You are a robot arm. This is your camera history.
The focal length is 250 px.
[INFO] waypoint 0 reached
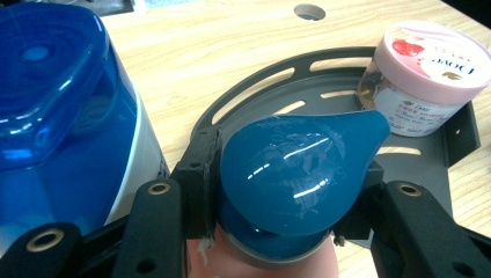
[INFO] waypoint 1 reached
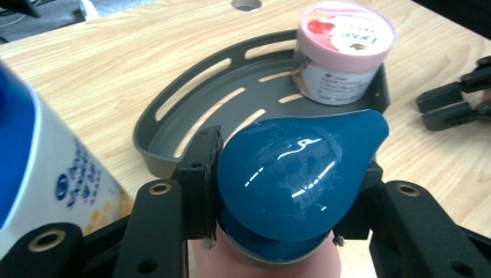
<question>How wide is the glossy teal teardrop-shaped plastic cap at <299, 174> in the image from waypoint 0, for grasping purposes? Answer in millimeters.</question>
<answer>45 mm.</answer>
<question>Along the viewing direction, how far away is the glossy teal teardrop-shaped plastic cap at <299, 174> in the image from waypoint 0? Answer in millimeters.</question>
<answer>72 mm.</answer>
